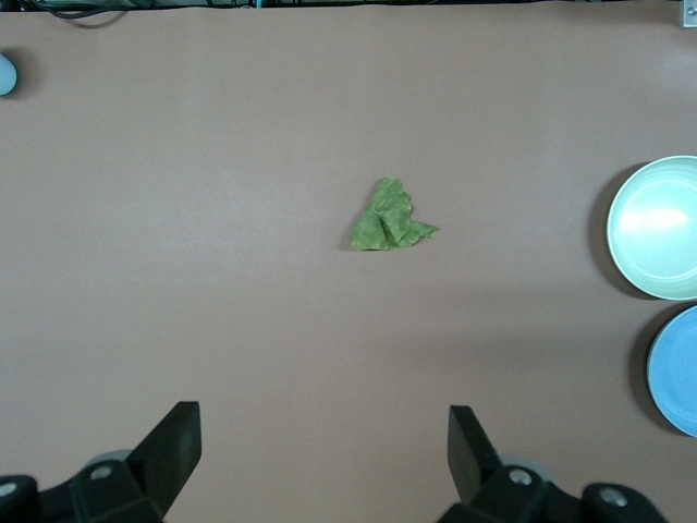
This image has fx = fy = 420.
Operator: Tell me the distance from the viewpoint to the lettuce at (388, 219).
Robot: 0.59 metres
Operator: Would you say the point at (218, 146) lies more than 0.78 metres from where the camera is?
Robot: Nope
Operator: Give me the depth of the point at (93, 156).
Robot: 0.61 metres
Operator: Give me the range from the camera to the point at (492, 34).
Robot: 0.60 metres
Operator: What depth would a depth sensor at the camera report for the point at (182, 424)?
Robot: 0.14 metres
Operator: What is the direct line distance between the lettuce at (388, 219) and the point at (155, 246)?
Robot: 0.34 metres
Operator: i need the depth for the point at (155, 246)
Robot: 0.61 metres
